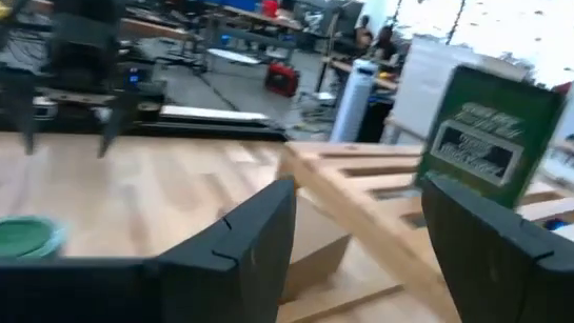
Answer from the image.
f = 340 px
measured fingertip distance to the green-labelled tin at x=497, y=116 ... 113 mm
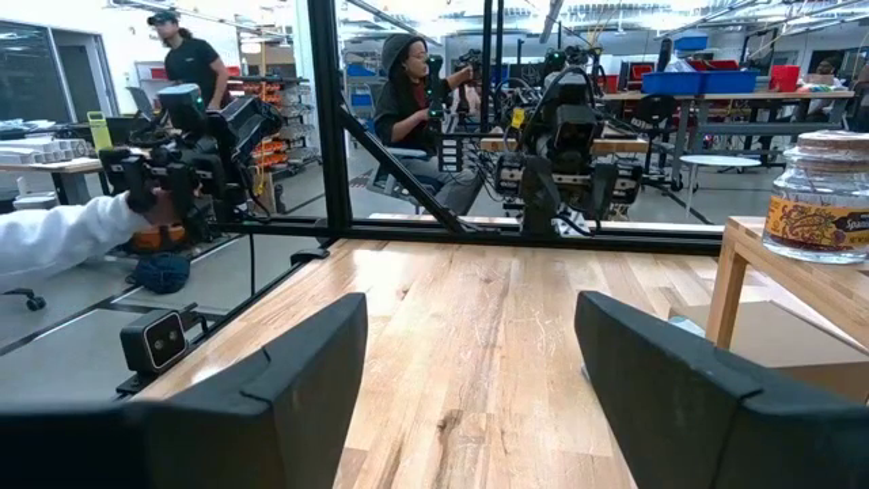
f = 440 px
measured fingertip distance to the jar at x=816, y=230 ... 210 mm
